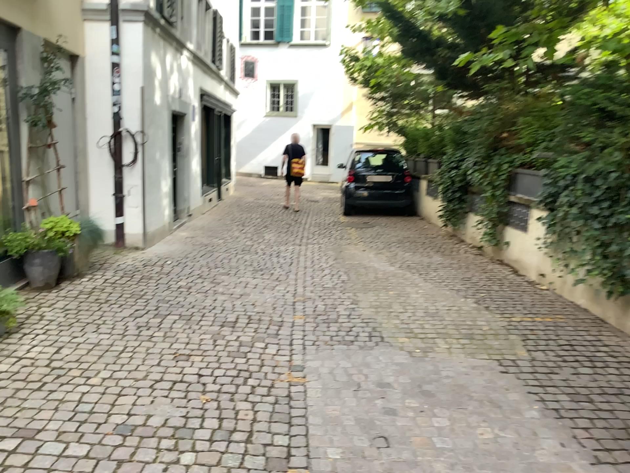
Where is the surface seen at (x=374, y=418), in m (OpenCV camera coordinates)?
(0.35, 0.99, 2.83)

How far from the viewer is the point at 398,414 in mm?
2895

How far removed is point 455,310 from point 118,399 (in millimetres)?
3110

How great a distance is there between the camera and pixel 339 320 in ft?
14.6

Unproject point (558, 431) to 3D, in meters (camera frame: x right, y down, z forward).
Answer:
(1.31, 1.02, 2.75)

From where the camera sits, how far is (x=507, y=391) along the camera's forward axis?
319cm

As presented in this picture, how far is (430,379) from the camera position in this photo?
11.0 feet

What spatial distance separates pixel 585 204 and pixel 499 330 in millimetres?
1471

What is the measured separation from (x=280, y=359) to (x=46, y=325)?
71.1 inches

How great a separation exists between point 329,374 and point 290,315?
1.21 m

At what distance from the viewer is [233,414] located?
9.28 feet

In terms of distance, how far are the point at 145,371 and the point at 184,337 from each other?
0.63m

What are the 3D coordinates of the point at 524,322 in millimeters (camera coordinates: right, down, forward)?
(1869, 749, 4555)

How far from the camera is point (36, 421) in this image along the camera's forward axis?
2.56m

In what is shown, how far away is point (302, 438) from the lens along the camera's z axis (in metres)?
2.62

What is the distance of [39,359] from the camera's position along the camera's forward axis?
10.7 ft

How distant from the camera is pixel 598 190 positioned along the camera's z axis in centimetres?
452
